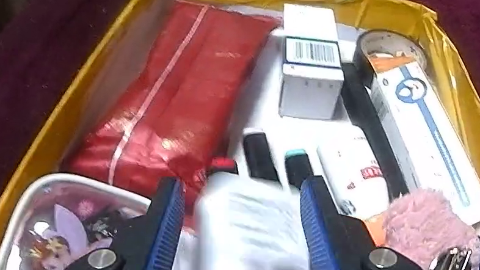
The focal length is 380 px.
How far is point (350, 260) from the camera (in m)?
0.077
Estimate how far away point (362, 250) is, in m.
0.080
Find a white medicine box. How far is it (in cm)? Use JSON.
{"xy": [309, 56], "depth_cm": 21.7}
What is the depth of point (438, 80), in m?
0.234
